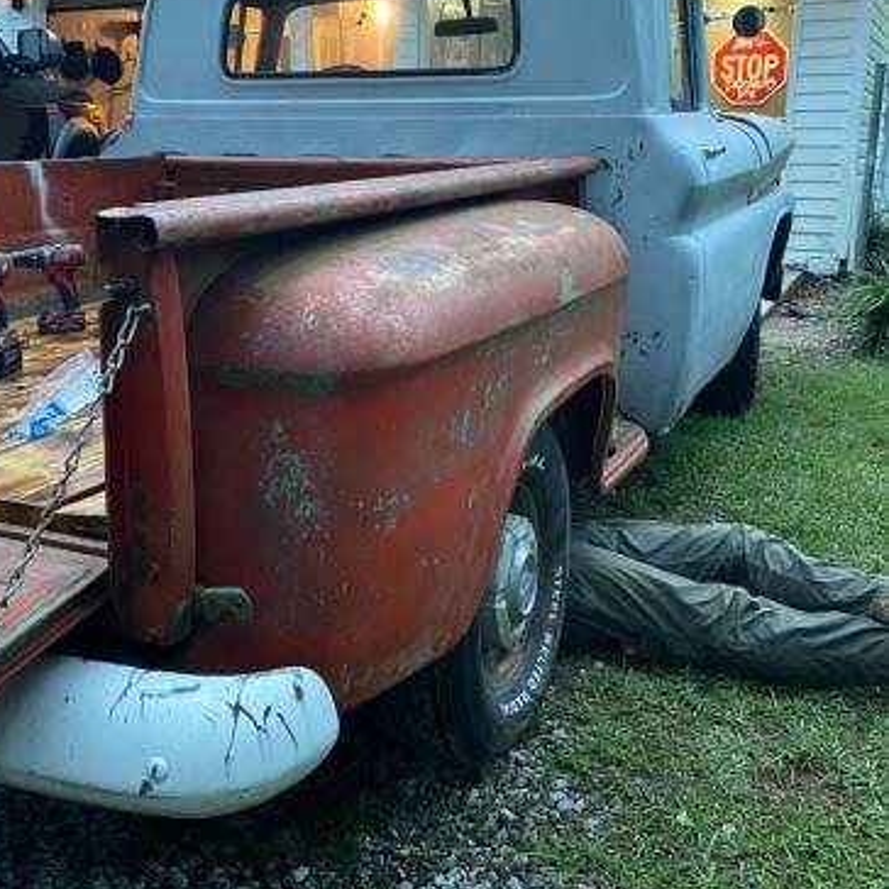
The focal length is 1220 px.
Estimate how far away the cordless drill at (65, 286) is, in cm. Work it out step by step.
Endpoints: (49, 243), (48, 335)
True size: about 28.4 cm
Size in the image = sqrt((49 - 48)^2 + (335 - 243)^2) = 92 px
Distance from the camera = focal length * true size / size in the image = 1220 * 28.4 / 92 = 376.6 cm
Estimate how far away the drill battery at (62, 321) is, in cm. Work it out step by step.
Endpoints: (37, 324), (87, 321)
True size: about 15.7 cm
Size in the image = sqrt((87 - 37)^2 + (324 - 321)^2) = 50 px
Distance from the camera = focal length * true size / size in the image = 1220 * 15.7 / 50 = 383.1 cm
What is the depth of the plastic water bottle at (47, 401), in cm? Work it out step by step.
Endpoints: (96, 354), (10, 439)
True size: about 28.0 cm
Size in the image = sqrt((96 - 10)^2 + (439 - 354)^2) = 121 px
Distance from the camera = focal length * true size / size in the image = 1220 * 28.0 / 121 = 282.3 cm
